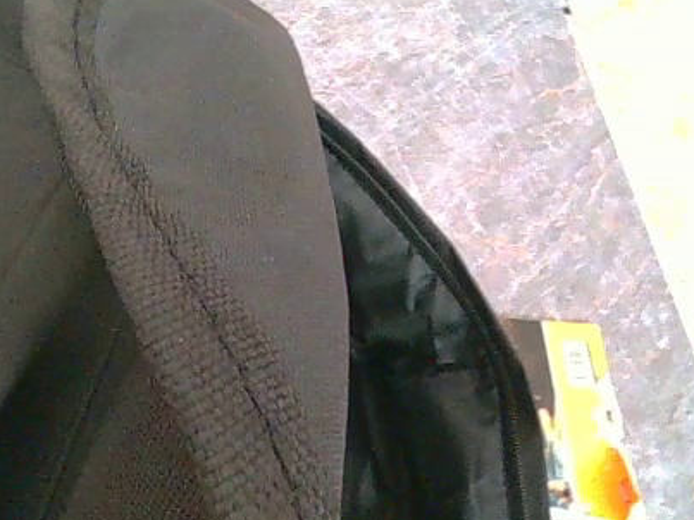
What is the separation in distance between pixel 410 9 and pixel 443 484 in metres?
0.404

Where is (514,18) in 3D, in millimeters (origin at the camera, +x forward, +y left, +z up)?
(646, -149, 217)

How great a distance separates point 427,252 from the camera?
273 mm

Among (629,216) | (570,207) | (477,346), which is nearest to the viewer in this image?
(477,346)

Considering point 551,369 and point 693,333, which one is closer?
point 551,369

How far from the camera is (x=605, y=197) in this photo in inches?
25.19

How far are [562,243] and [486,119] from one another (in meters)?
0.120

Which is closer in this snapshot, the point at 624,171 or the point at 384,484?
the point at 384,484

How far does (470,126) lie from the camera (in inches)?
22.25

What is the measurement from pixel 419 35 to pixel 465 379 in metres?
0.356

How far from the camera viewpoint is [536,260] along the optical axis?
1.834 feet

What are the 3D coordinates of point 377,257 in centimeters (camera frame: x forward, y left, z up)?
(27.6, -1.2, 0.1)

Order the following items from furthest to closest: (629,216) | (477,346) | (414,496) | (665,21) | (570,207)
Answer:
1. (665,21)
2. (629,216)
3. (570,207)
4. (414,496)
5. (477,346)

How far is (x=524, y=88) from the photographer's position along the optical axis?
24.48 inches

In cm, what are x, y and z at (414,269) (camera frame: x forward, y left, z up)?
(27.8, -2.7, -0.4)

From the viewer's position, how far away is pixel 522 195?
0.575 meters

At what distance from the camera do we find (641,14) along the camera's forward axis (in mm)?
724

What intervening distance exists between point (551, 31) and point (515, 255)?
0.830 feet

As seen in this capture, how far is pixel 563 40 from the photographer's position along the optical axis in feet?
2.234

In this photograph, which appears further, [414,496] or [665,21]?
[665,21]

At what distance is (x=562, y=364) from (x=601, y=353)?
0.167 feet

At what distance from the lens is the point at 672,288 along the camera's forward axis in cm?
65.7

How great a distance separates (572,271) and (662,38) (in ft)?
0.945
